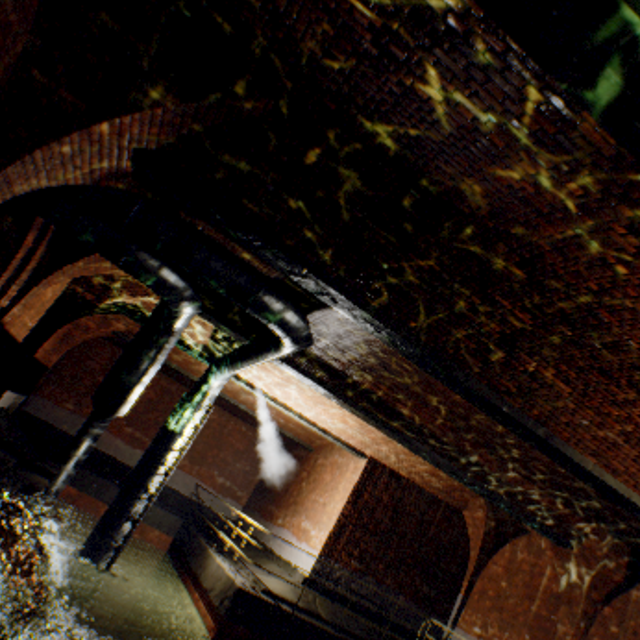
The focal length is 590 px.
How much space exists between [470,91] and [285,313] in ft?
18.3

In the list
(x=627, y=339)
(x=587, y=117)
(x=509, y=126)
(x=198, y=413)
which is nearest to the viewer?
(x=587, y=117)

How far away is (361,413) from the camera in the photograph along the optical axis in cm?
1251

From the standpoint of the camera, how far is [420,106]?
441cm

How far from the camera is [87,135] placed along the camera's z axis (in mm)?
6330

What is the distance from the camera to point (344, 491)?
17672 millimetres

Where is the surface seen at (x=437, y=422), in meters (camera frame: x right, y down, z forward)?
(2.43, 2.07, 11.68)

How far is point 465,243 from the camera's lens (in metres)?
5.74

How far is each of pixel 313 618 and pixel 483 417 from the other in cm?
806

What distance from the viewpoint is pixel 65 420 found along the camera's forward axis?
966 inches

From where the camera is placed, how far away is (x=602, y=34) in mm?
2682

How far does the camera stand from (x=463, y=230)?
5.57 meters

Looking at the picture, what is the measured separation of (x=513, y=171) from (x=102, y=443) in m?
23.5

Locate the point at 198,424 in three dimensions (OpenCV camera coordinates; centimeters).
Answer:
(-304, 275, 1605)

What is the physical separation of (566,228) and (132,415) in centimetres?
2318

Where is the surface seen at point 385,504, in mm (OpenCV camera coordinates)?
(2073, 5526, 17545)

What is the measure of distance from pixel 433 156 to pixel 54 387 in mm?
22944

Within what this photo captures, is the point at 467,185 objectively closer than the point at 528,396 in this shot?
Yes

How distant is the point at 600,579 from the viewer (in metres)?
13.3

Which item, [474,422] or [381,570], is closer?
[474,422]

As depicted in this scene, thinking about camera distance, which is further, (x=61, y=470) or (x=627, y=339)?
(x=61, y=470)

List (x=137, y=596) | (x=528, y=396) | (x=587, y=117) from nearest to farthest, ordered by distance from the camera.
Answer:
(x=587, y=117) < (x=528, y=396) < (x=137, y=596)

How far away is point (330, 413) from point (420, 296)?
996 cm
